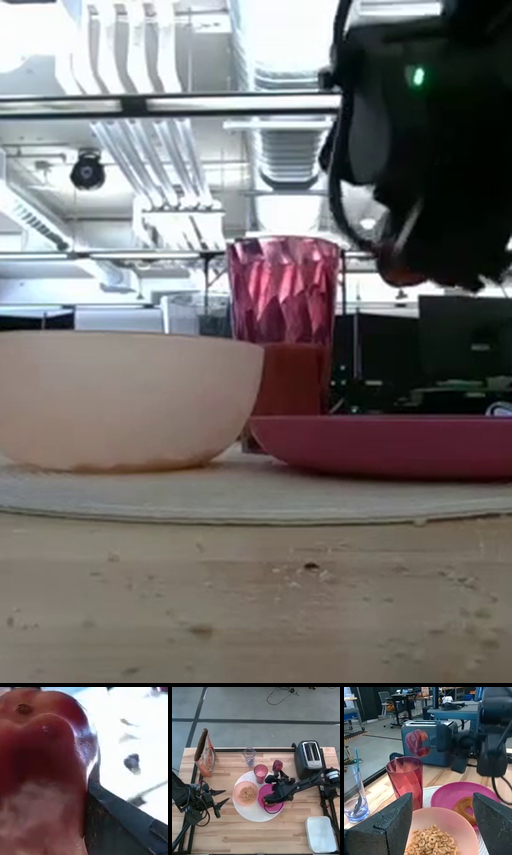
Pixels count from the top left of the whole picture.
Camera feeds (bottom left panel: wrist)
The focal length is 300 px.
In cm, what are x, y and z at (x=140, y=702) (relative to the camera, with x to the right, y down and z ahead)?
(56.1, -71.3, 329.8)

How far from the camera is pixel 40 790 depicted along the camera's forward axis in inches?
3.73

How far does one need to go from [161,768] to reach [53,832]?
3.369 metres

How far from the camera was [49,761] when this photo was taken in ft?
0.303

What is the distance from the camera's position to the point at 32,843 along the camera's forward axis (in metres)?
0.104

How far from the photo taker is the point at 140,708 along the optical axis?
3.307m

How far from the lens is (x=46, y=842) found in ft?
0.345

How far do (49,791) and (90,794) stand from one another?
0.49 inches

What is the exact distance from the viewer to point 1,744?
0.293 feet

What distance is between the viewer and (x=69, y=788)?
0.096 m

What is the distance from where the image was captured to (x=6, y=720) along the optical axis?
0.304ft

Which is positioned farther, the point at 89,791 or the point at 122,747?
the point at 122,747

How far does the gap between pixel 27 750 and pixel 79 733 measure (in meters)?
0.019

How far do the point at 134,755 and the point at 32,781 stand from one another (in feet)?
10.952

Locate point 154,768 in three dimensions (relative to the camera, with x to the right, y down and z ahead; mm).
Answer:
(696, -33, 3384)
